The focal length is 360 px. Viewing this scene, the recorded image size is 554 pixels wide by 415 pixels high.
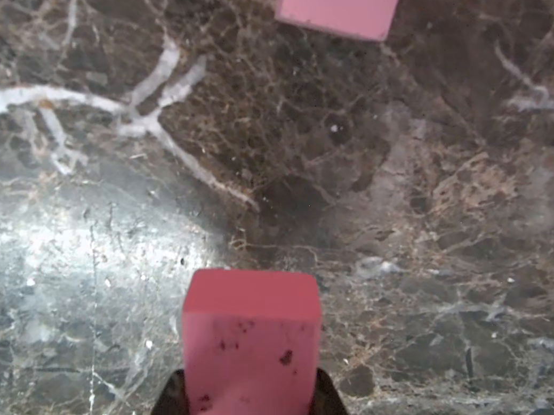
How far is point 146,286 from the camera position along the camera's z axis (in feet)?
0.441

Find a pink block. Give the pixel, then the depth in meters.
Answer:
(252, 330), 0.075 meters

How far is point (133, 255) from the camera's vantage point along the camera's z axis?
0.421 feet

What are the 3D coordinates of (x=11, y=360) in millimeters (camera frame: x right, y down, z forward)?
(-107, 57, 139)

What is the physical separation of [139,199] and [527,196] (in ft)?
0.459

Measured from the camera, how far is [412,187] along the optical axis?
133 mm

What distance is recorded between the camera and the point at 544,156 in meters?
0.135

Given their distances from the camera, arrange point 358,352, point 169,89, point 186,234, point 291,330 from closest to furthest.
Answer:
point 291,330 → point 169,89 → point 186,234 → point 358,352

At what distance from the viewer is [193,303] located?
0.075 meters

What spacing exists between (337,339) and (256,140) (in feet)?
0.286

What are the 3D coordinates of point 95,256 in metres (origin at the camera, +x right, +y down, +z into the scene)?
(-0.066, 0.017, 0.127)

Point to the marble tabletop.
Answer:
(90, 240)

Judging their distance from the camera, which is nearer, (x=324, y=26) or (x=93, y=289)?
(x=324, y=26)

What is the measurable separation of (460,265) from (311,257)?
60 millimetres

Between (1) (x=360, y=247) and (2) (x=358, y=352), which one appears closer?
(1) (x=360, y=247)

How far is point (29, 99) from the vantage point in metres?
0.102

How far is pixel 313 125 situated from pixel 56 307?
0.114 m

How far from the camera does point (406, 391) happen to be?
17.4 centimetres

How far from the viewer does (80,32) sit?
9.7 centimetres
